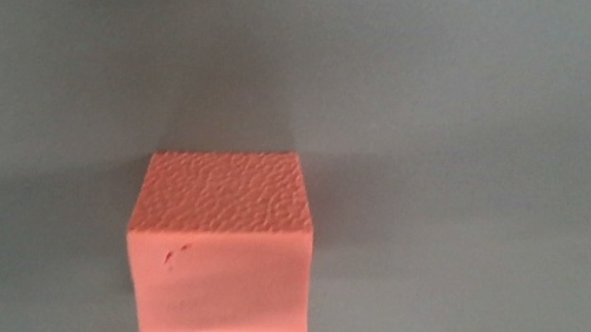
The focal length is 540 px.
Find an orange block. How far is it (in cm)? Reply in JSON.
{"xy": [223, 278], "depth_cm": 18.4}
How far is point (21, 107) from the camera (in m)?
0.216
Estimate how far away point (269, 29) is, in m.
0.202
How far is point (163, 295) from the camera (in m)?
0.187
